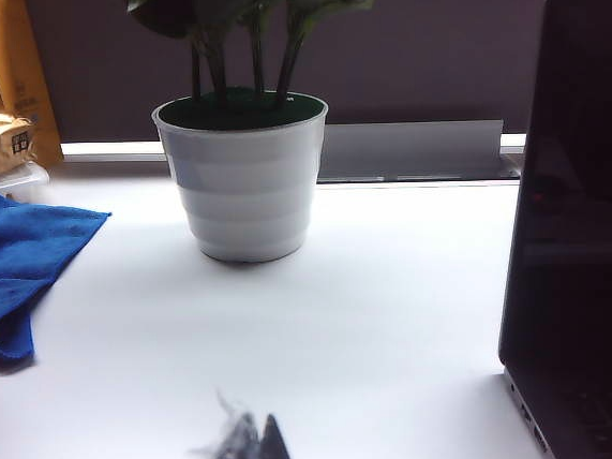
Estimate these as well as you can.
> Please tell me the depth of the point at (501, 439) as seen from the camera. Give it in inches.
10.7 in
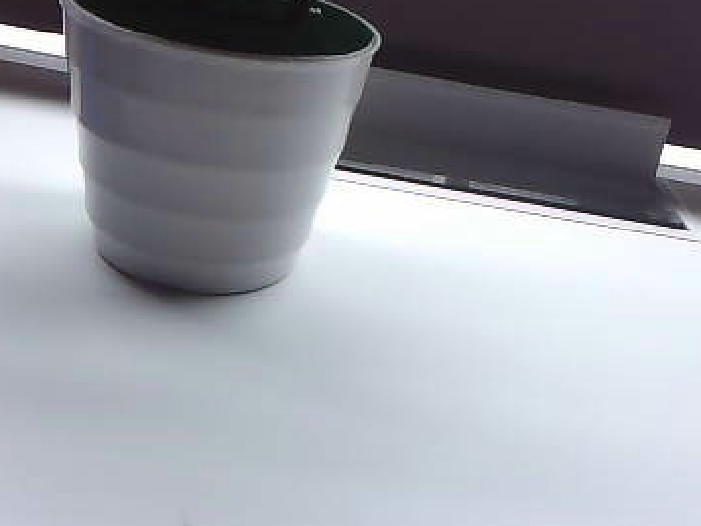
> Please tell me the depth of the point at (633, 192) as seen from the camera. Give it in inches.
27.4 in
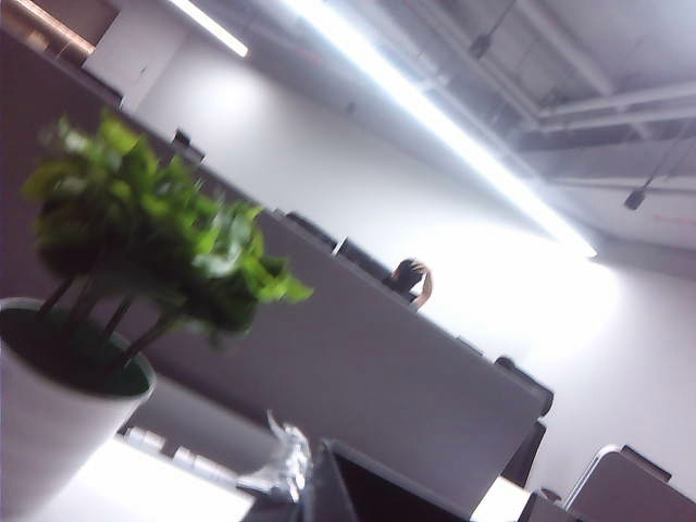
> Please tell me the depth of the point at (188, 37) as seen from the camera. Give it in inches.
187.3 in
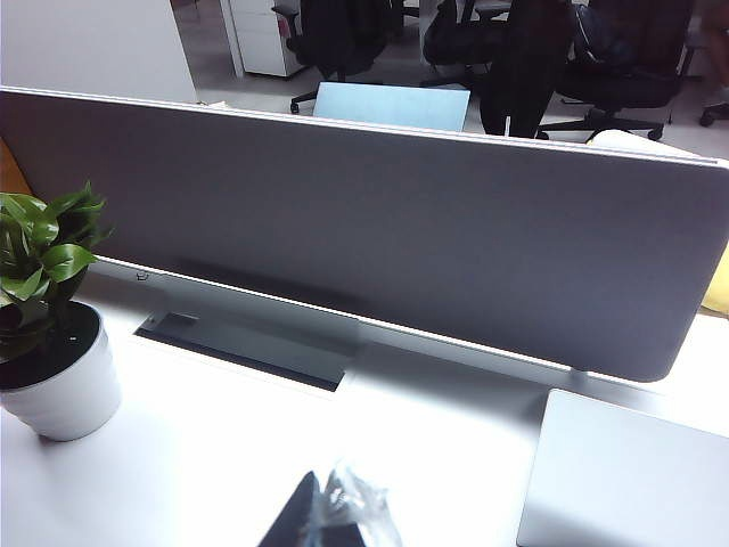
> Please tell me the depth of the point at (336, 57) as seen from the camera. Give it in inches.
111.5 in
